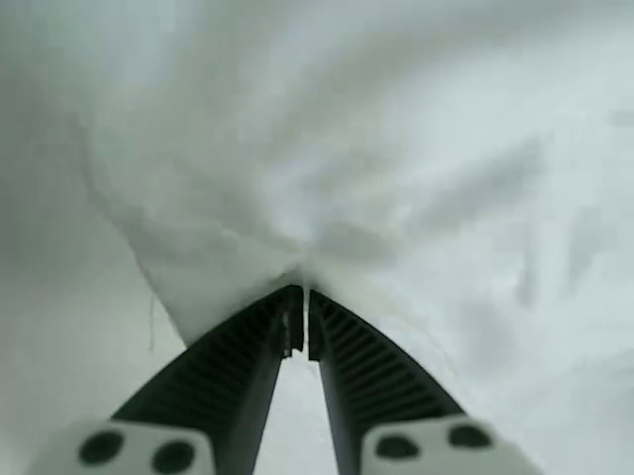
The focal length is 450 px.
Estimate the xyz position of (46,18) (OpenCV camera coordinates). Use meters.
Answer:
(-0.066, -0.052, 0.105)

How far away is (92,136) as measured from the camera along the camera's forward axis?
11.8cm

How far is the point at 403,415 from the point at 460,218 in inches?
2.30

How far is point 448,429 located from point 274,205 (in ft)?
0.238

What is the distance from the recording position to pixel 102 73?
110 mm

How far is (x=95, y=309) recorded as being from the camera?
0.146 metres

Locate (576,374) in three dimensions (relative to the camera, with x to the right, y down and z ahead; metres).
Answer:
(0.081, 0.044, 0.145)

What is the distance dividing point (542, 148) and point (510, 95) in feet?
0.053

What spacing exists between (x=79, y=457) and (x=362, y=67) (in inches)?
3.72

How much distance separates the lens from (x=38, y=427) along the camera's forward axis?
0.587 ft

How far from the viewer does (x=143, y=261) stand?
137mm

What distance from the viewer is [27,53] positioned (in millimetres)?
109

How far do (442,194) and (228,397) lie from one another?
7.3 cm

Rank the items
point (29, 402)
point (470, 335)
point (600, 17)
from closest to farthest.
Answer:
point (600, 17) → point (470, 335) → point (29, 402)

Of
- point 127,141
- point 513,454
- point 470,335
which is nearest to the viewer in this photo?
point 513,454

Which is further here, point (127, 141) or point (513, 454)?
point (127, 141)

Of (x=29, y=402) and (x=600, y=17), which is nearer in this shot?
(x=600, y=17)

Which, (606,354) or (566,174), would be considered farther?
(606,354)

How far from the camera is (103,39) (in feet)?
0.348

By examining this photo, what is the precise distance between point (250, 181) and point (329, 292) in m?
0.042

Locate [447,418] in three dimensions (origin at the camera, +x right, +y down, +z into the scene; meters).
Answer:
(0.022, 0.033, 0.083)

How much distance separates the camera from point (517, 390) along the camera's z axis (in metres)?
0.151

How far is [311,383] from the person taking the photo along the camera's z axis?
0.154m
